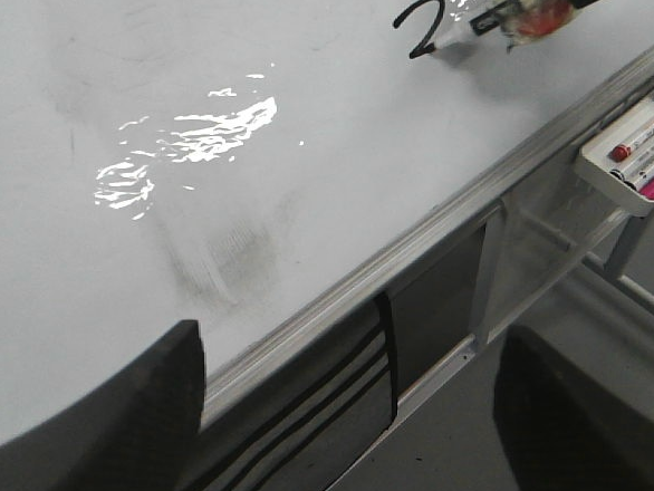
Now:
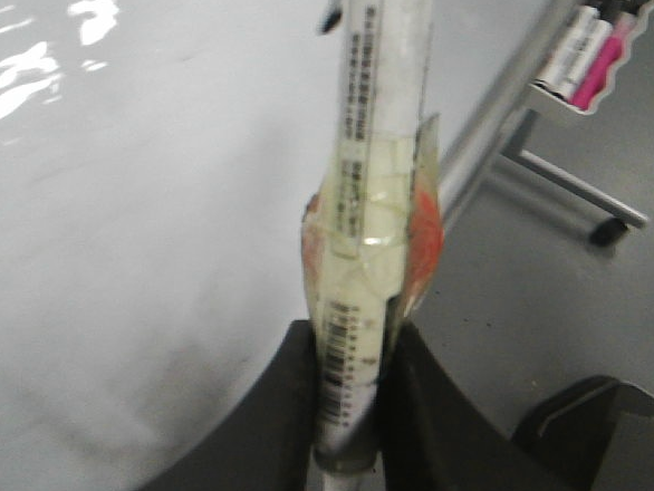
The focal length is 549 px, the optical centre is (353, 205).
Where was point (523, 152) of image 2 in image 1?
[623, 276]
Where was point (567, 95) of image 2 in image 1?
[639, 186]
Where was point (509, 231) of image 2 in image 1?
[597, 353]
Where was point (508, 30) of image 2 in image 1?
[564, 94]
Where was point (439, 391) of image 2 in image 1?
on the gripper
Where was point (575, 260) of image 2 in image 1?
out of view
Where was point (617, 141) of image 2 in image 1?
out of view
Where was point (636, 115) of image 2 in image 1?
out of view
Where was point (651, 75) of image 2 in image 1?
out of view
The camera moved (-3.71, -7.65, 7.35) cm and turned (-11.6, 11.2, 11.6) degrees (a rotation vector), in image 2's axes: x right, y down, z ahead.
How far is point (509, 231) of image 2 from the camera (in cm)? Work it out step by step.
In image 1: (597, 353)
Lens distortion: small
Corrected for the turn = (597, 353) rotated by (11.6, -11.2, -11.6) degrees = (485, 196)
Shift in y = 196 - 231 = -35 px
Pixels from centre = 196 - 205 = -9 px
Depth = (focal length * move down - pixels from centre * move ahead) / shift = (549 * (-7.65) - (-9) * 7.35) / (-35) = (-4199.85 - (-66.15)) / (-35) = -4133.7 / (-35) = 118.1 cm
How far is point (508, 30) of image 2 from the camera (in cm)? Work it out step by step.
In image 1: (564, 94)
Lens distortion: small
Corrected for the turn = (564, 94) rotated by (11.6, -11.2, -11.6) degrees = (421, -50)
Shift in x = 421 - 508 = -87 px
Pixels from centre = 421 - 353 = 68 px
Depth = (focal length * move right - pixels from centre * move ahead) / shift = (549 * (-3.71) - 68 * 7.35) / (-87) = (-2036.79 - 499.8) / (-87) = -2536.59 / (-87) = 29.2 cm
